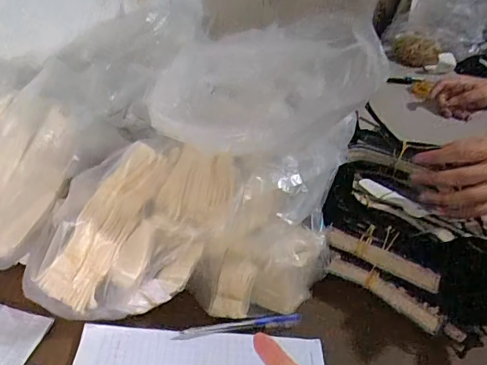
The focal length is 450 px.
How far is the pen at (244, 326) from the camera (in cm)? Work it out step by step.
Opposite edges: (176, 334), (300, 318)
Real size across the line of sight ≈ 13.7 cm
Size in pixels = √((300 − 176)² + (334 − 318)²) = 125 px
Depth = focal length × real size ÷ size in pixels = 450 × 13.7 ÷ 125 = 49.3 cm
